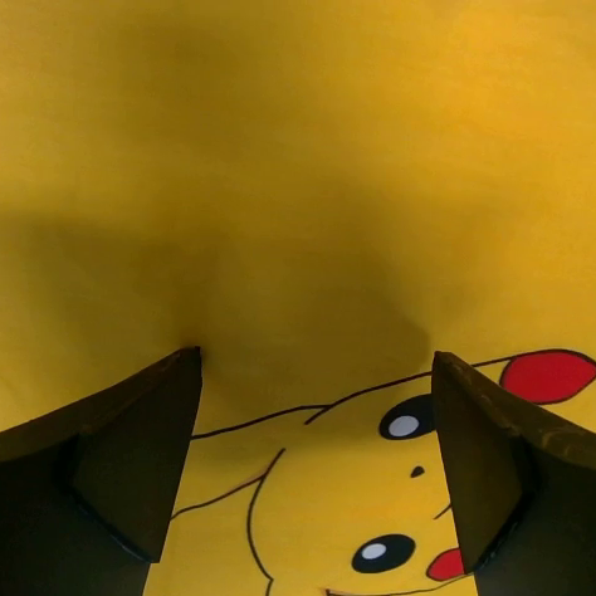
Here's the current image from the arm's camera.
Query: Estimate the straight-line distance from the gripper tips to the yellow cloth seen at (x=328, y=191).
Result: About 5.2 cm from the yellow cloth seen at (x=328, y=191).
